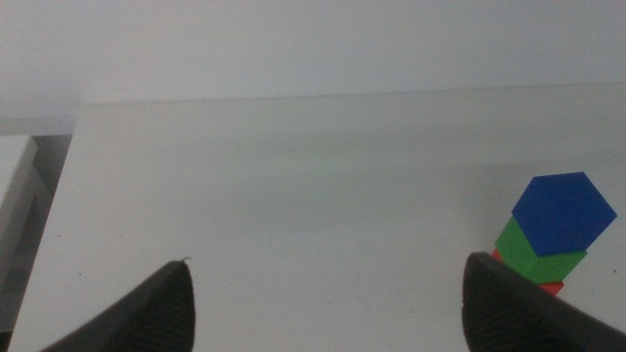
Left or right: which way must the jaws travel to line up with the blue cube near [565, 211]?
right
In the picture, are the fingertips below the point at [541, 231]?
yes
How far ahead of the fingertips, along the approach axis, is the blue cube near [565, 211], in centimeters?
22.5
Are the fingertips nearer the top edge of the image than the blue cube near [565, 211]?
no
